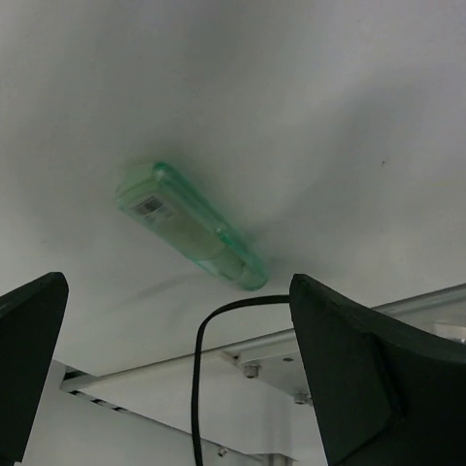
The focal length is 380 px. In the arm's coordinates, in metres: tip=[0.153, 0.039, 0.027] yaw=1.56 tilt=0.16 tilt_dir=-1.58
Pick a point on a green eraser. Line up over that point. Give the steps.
Green eraser: pixel (188, 226)
Spot straight below the gripper: (182, 249)
Error right in the image ~ 0.002 m
Error up in the image ~ 0.013 m
Image right, in the arm's axes = (cos(yaw), sin(yaw)) = (cos(1.56), sin(1.56)) = (0.011, 1.000)
Image up, in the arm's axes = (-sin(yaw), cos(yaw)) = (-1.000, 0.011)
Move = error right * image right + error up * image up = 0.002 * (0.011, 1.000) + 0.013 * (-1.000, 0.011) = (-0.013, 0.002) m
New position = tip + move = (0.153, 0.039) + (-0.013, 0.002) = (0.140, 0.041) m
Length of the move = sqrt((-0.013)**2 + 0.002**2) = 0.013 m
Lined up already (within 0.02 m)? 0.013 < 0.02, so yes
